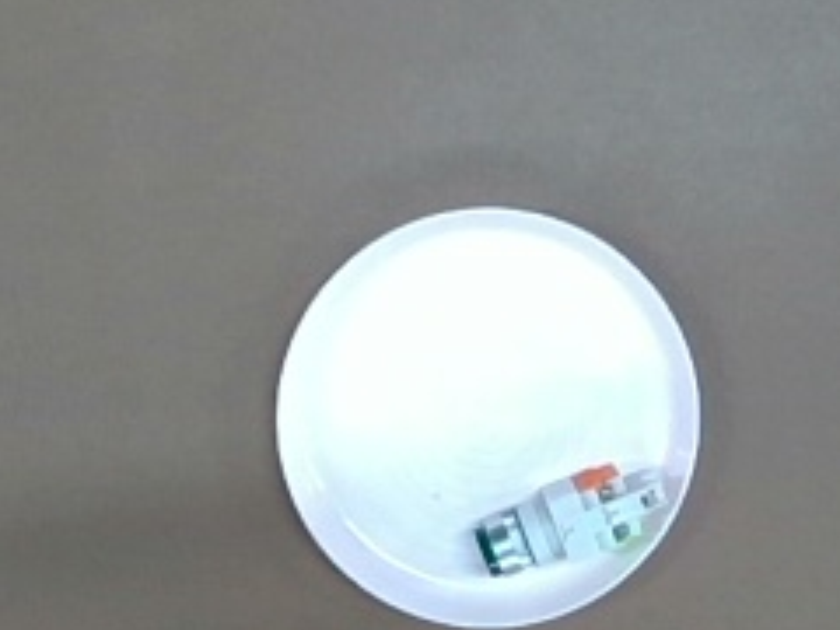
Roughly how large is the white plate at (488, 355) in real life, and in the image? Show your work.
True span ≈ 18.4 cm
Opposite edges: (278, 420), (698, 420)
Span in the image = 698 - 278 = 420 px
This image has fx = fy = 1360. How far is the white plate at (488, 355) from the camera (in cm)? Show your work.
Depth = focal length · true span / span in the image = 1360 · 18.4 / 420 = 59.6 cm
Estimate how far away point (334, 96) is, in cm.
59.0
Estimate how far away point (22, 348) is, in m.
0.604
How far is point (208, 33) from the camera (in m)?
0.586
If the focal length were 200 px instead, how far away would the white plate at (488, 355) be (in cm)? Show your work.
Depth = focal length · true span / span in the image = 200 · 18.4 / 420 = 8.8 cm
